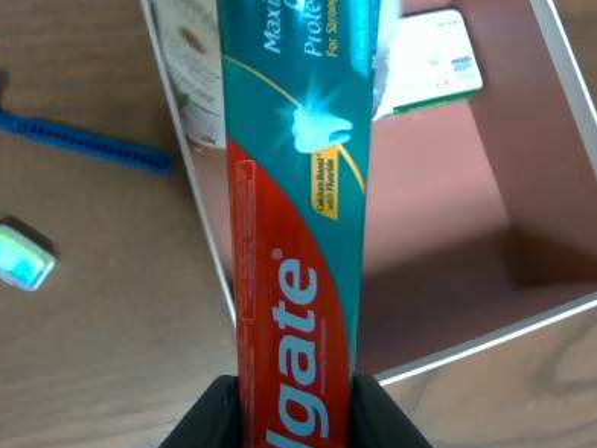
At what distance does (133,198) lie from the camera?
11.13 inches

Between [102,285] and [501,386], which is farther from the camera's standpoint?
[501,386]

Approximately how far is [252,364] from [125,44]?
0.271 meters

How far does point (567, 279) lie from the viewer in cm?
28.5

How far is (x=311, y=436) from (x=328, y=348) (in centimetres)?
1.4

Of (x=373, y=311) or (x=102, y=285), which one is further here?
(x=373, y=311)

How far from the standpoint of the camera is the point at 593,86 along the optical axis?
35.0cm

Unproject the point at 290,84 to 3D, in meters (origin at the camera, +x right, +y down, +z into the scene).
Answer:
(-0.001, -0.020, 0.071)

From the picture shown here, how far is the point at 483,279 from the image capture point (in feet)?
1.022

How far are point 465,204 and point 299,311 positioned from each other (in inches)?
10.42

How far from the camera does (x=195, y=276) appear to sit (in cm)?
28.3

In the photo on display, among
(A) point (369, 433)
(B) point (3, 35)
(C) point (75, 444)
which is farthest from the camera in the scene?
(B) point (3, 35)

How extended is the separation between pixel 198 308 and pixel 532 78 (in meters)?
0.222

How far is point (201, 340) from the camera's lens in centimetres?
27.8

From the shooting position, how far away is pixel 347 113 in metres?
0.073

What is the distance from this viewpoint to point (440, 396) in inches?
11.74

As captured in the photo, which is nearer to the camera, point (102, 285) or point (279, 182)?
point (279, 182)

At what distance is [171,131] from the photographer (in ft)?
0.959

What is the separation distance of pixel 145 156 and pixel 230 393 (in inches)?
8.79

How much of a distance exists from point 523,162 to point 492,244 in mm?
55

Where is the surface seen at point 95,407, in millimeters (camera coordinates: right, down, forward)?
(-110, 100, 263)

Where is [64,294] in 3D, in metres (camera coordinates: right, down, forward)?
(-0.129, 0.039, 0.269)

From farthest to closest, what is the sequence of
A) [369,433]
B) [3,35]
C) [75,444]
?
[3,35], [75,444], [369,433]
